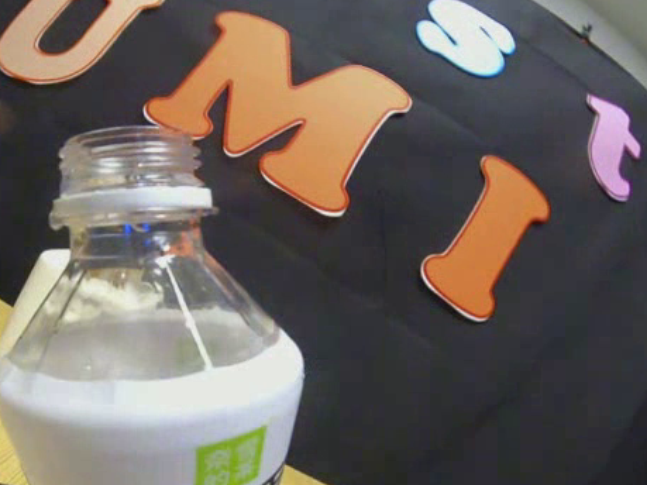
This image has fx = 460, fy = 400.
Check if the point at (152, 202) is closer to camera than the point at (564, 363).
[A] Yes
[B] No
A
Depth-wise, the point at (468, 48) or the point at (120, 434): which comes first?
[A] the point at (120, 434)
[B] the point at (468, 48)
A
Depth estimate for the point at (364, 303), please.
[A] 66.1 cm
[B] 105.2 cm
A
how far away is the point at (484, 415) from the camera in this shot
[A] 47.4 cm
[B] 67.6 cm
B
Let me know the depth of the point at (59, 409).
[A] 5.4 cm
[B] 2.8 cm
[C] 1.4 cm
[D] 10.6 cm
A
